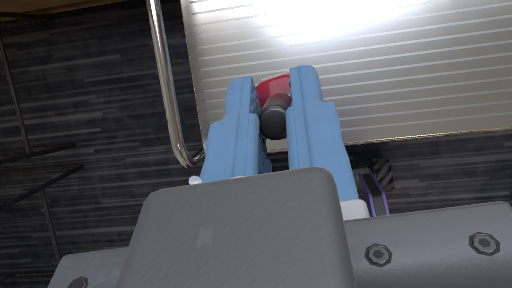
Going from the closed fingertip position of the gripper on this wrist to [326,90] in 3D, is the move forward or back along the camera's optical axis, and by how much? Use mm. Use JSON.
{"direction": "forward", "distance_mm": 371}

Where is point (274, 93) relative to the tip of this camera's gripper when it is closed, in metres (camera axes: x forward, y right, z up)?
(0.010, -0.001, 0.004)

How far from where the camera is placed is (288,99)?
15.4cm

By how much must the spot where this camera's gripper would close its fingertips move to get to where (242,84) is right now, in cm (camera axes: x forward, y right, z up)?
(-1.3, -1.4, 0.4)

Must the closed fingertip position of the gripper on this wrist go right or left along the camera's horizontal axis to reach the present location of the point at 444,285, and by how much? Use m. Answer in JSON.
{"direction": "right", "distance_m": 0.022}

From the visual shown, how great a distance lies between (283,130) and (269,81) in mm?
45

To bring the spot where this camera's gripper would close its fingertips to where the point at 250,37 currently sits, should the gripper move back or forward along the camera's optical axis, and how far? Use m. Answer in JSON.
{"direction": "forward", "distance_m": 0.369}

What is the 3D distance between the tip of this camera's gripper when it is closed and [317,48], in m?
0.387

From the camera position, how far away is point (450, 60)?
497mm

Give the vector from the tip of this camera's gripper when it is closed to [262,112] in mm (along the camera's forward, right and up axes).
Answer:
(-24, -7, -8)

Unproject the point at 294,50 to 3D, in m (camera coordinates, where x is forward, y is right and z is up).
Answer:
(0.522, 0.055, 0.134)

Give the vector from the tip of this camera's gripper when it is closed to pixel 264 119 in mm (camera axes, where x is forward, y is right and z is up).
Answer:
(-23, -6, -10)

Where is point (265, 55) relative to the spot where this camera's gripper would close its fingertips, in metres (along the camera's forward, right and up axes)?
(0.372, 0.005, 0.109)

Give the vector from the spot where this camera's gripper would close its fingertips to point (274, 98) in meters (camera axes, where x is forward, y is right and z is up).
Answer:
(-0.007, -0.001, -0.001)

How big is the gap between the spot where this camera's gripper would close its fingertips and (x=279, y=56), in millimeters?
386

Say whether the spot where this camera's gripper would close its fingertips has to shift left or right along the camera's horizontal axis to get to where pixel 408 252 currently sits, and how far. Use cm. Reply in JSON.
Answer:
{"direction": "right", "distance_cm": 1.8}

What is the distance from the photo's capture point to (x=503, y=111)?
50.3cm

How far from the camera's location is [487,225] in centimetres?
6.5
